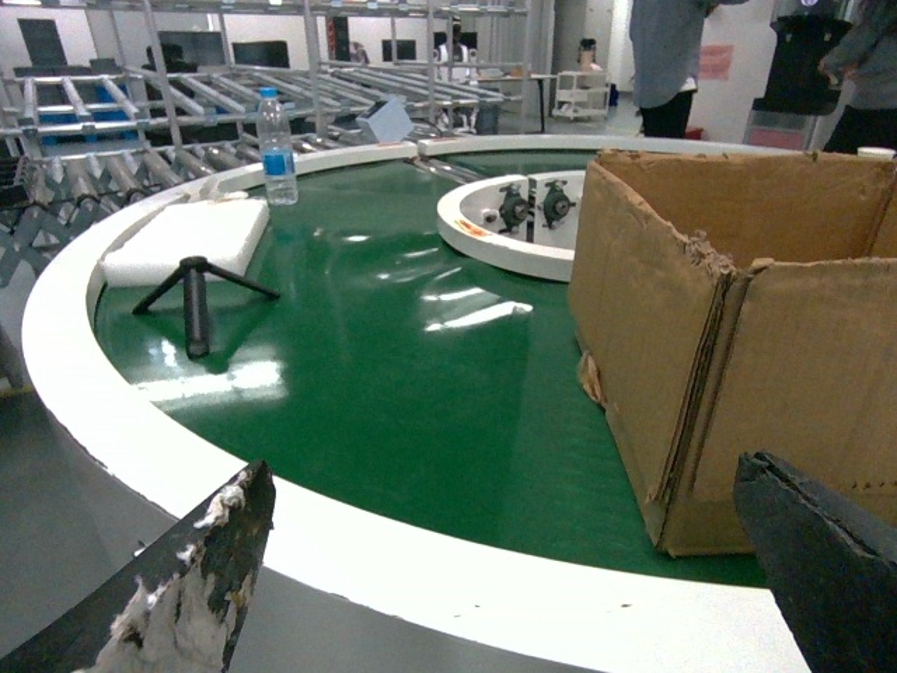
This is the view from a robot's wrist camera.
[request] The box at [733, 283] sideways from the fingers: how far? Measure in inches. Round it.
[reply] 5 right
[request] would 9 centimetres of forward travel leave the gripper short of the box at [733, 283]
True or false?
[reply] True
